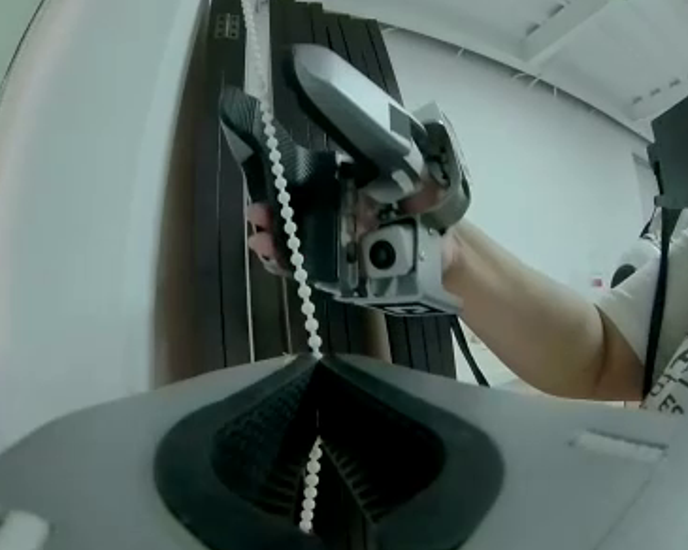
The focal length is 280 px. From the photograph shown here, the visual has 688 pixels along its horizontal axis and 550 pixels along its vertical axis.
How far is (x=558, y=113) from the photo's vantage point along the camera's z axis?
202.7 centimetres

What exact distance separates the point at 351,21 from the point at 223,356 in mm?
688

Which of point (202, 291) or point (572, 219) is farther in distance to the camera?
point (572, 219)

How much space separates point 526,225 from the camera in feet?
6.009

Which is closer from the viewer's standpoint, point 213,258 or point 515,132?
point 213,258

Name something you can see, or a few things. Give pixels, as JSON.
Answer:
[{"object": "bead chain", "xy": [291, 234]}]

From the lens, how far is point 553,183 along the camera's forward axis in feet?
6.372

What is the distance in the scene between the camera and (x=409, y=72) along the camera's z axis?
1.562m

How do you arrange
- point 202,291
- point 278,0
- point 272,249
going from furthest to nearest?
point 278,0 > point 202,291 > point 272,249

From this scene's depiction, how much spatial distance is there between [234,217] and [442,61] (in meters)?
2.127

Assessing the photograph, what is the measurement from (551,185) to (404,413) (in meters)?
2.562

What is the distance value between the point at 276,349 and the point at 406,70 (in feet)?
6.338

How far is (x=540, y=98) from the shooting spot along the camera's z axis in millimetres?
1952

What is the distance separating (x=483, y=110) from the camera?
5.717 feet

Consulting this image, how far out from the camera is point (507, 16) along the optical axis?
54.94 inches

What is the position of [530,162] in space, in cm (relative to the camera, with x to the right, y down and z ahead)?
(143.6, -78.6, 187.0)

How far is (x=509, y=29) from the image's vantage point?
151.9 cm

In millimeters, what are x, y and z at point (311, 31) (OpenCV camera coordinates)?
(-55, -495, 446)
